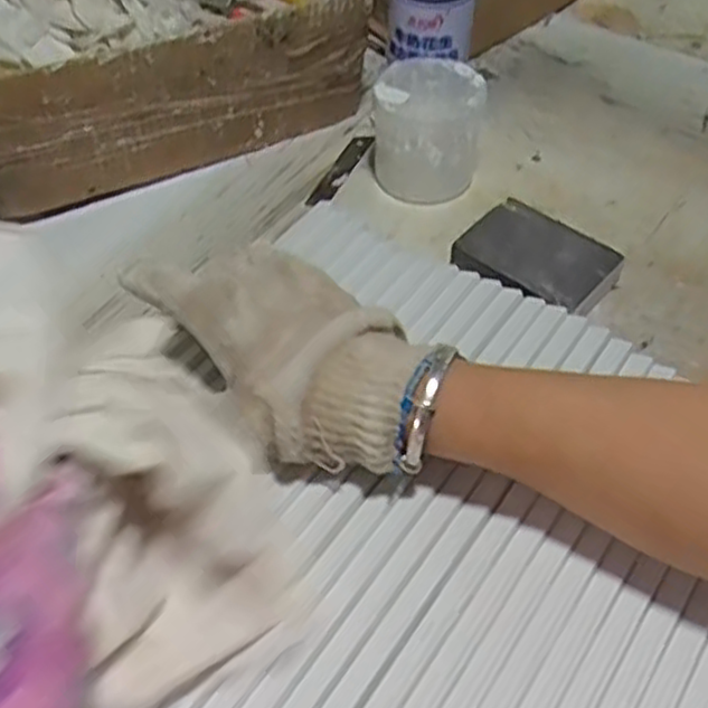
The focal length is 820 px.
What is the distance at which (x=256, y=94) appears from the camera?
627 millimetres

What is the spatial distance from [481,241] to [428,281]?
90 millimetres

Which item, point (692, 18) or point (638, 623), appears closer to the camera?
point (638, 623)

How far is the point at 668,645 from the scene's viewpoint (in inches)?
13.71

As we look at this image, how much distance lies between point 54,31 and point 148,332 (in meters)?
0.395

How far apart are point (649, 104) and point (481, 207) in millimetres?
212

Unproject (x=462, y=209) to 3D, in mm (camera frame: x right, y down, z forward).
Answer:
(83, -111, 627)

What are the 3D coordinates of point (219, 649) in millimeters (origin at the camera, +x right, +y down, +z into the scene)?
(-57, 124, 344)

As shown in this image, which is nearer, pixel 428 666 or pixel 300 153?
pixel 428 666

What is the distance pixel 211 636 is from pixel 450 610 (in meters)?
0.106

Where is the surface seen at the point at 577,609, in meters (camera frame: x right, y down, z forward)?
(0.099, 0.113, 0.363)

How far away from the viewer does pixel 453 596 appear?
0.370 m

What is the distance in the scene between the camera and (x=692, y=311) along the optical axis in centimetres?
55.6

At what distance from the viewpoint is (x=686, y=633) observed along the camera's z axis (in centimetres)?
34.7

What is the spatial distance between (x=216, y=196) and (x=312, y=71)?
123mm

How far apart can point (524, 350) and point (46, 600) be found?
0.991 ft

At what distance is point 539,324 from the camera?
473mm

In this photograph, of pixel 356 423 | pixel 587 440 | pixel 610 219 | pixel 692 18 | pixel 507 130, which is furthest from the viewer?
pixel 692 18

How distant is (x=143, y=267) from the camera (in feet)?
1.371

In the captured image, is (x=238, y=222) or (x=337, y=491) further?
(x=238, y=222)

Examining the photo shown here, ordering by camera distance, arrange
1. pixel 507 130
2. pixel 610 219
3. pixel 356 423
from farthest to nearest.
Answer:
pixel 507 130, pixel 610 219, pixel 356 423

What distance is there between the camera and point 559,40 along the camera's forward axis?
2.595ft

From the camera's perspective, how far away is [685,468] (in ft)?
1.006
